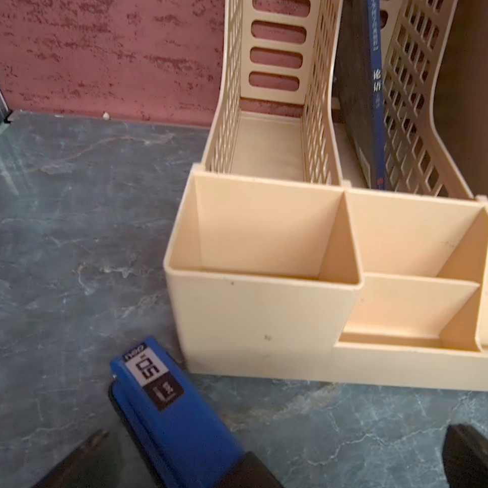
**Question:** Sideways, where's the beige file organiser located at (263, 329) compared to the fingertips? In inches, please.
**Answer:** To be in line with the beige file organiser located at (263, 329), the fingertips should slide 0.4 inches left.

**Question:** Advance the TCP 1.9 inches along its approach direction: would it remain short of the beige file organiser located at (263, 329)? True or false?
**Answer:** True

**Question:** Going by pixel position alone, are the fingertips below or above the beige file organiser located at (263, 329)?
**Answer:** In the photo, the fingertips are below the beige file organiser located at (263, 329).

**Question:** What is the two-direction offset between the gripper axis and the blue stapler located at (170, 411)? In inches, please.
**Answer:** To center the blue stapler located at (170, 411) on the tool axis, the gripper moves 1.9 inches left and 1.5 inches down.

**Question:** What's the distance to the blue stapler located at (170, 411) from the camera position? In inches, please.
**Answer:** Relative to the camera, the blue stapler located at (170, 411) sits at a depth of 5.8 inches.

